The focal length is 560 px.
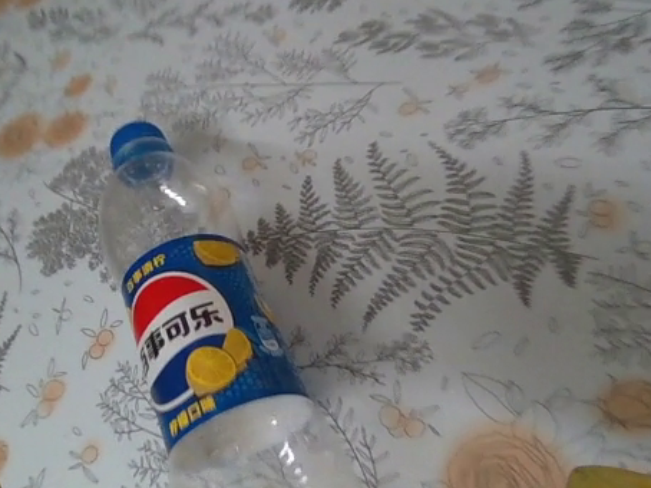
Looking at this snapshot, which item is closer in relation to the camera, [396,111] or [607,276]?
[607,276]

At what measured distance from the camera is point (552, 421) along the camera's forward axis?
0.211 meters

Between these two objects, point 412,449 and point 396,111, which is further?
point 396,111

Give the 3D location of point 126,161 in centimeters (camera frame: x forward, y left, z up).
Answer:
(26.5, 9.6, 4.0)

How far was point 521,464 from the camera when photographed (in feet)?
0.677

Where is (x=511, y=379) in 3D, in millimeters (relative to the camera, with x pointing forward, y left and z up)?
(222, -72, -53)

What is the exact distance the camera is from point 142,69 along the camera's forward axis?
1.229 ft

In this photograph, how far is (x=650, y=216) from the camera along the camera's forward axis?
0.794 feet

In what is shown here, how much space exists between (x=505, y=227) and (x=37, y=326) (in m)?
0.244

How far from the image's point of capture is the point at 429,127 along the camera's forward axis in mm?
292

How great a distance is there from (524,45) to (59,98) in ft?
0.980

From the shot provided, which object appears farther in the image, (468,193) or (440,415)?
(468,193)

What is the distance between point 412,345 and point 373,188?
0.083m

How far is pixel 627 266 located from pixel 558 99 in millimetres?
91

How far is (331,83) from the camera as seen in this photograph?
1.061 feet

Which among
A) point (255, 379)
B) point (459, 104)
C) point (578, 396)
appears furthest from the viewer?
point (459, 104)

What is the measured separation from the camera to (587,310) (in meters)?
0.229

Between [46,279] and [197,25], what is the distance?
197 mm

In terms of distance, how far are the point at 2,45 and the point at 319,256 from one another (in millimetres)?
347

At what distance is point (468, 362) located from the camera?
229 millimetres

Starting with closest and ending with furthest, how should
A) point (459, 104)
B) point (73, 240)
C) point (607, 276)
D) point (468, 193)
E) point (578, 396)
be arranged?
point (578, 396) < point (607, 276) < point (468, 193) < point (459, 104) < point (73, 240)

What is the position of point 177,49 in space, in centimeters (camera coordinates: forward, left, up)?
(37.5, 9.9, 12.9)

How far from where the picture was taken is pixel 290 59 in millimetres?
342
